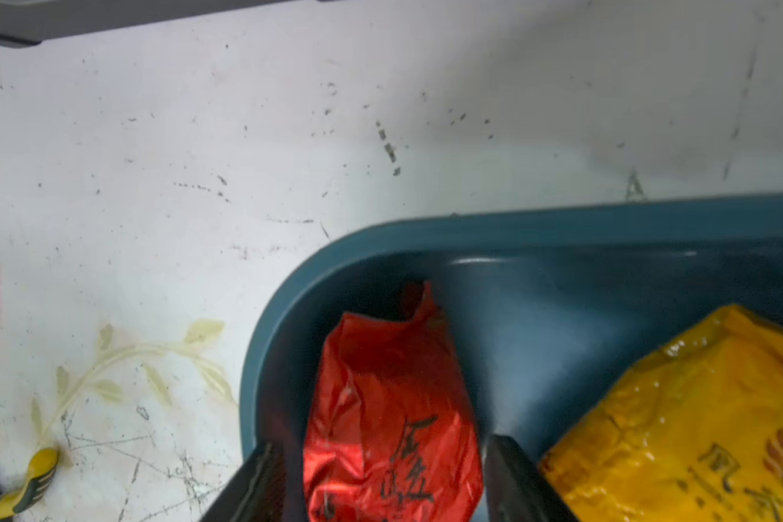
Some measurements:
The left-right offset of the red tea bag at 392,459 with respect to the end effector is 0.1 in right.
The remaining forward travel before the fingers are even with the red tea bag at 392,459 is 0.3 in.
